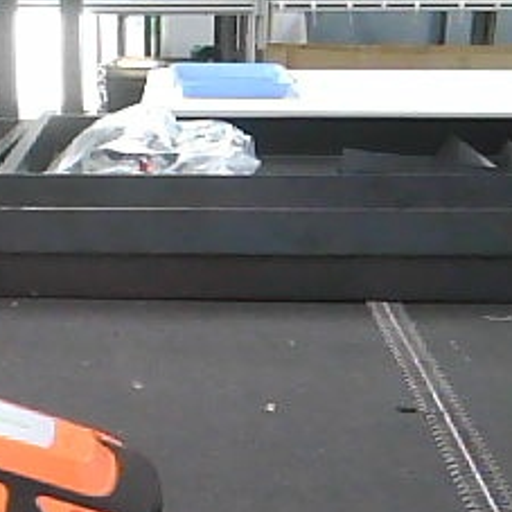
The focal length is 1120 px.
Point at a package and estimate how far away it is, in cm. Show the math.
Pixel: (138, 138)
Endpoints: (76, 138), (252, 142)
Size in pixels = √((252 − 76)² + (142 − 138)²) = 176 px
Actual size ≈ 27.1 cm
Depth = focal length × actual size / size in pixels = 1120 × 27.1 / 176 = 172.5 cm
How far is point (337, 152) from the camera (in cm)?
190.8
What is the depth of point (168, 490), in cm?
63.6
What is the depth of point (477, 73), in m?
2.601
